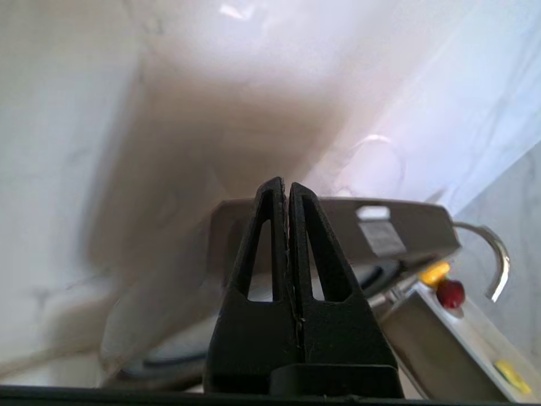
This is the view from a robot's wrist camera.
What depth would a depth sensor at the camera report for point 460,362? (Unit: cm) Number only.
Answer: 92.5
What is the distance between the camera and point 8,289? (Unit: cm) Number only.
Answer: 30.7
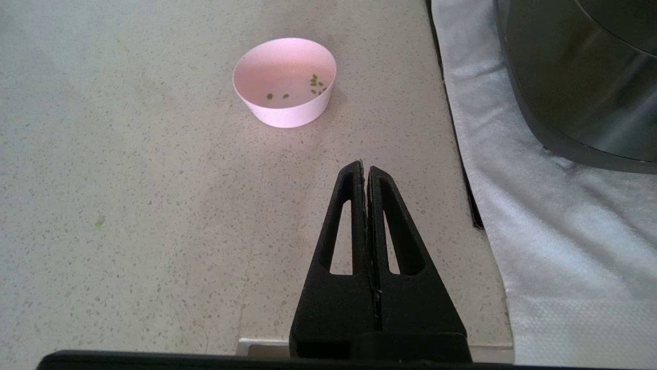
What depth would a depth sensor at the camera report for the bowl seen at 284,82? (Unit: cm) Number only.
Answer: 41.4
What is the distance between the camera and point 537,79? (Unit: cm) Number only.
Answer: 27.3
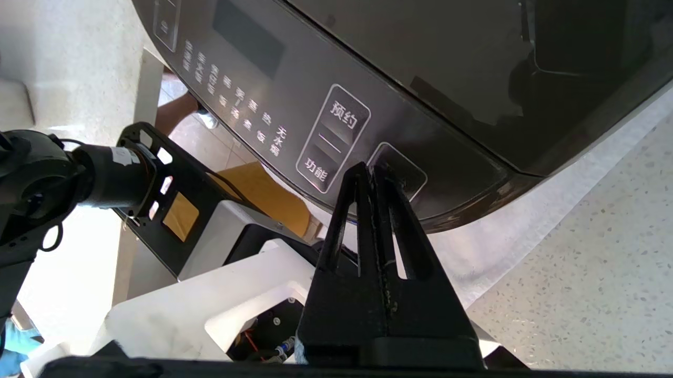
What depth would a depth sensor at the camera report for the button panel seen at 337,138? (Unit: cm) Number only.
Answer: 14.2
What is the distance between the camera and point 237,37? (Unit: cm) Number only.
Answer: 15.5
